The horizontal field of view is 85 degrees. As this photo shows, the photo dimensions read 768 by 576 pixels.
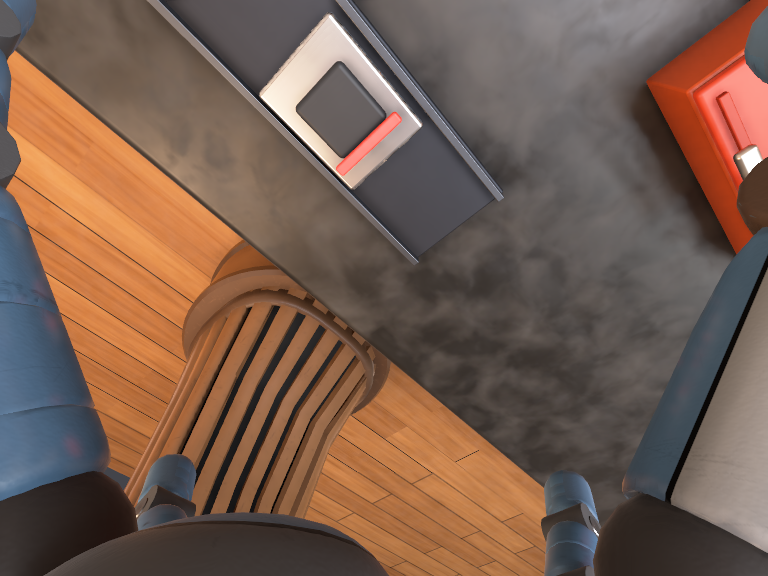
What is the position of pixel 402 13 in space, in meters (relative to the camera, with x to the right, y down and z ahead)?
(0.012, -0.179, 0.274)

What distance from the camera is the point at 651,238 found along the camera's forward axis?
0.359 m

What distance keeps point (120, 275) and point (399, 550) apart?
6.723ft

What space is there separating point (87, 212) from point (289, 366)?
2.696ft

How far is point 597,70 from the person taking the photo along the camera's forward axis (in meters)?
0.290

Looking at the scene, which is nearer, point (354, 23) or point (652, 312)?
point (354, 23)

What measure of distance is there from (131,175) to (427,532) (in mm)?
2169

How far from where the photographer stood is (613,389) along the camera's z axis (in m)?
0.460

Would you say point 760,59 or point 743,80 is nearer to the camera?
point 760,59

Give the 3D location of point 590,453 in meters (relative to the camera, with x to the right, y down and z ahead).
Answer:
(0.257, 0.206, 0.522)

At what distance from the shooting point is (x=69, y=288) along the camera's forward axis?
141.9 centimetres

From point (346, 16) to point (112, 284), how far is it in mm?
1452

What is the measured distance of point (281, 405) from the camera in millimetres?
997

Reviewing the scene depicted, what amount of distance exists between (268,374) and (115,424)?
1244mm

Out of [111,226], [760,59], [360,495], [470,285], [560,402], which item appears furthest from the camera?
[360,495]

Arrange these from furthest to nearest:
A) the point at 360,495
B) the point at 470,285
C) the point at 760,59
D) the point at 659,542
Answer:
the point at 360,495 → the point at 470,285 → the point at 760,59 → the point at 659,542

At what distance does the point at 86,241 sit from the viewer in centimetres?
131.9

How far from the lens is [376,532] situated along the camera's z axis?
2.264 m

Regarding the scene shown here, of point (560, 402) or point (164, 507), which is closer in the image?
point (164, 507)

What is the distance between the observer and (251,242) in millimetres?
369

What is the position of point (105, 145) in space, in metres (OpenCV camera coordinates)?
(-0.766, -0.392, 1.154)

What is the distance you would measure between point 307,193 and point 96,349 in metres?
1.620

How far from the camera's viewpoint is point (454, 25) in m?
0.277
